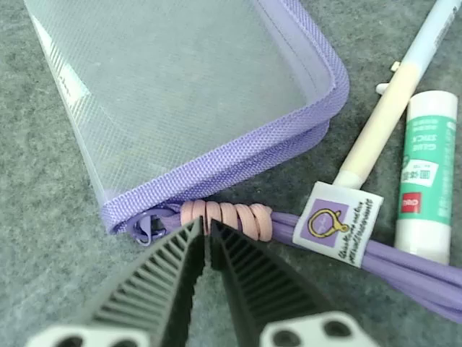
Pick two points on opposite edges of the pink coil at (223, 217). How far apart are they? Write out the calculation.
Actual span ≈ 4.1 cm
Opposite edges: (179, 211), (271, 224)
Span in pixels = √((271 − 179)² + (224 − 211)²) = 93 px
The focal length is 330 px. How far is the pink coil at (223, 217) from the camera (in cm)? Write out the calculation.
Depth = focal length × actual span / span in pixels = 330 × 4.1 / 93 = 14.5 cm
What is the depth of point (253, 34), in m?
0.183
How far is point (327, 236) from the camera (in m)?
0.136
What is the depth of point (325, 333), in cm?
7.3
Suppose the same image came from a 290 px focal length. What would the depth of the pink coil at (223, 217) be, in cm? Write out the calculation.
Depth = focal length × actual span / span in pixels = 290 × 4.1 / 93 = 12.8 cm
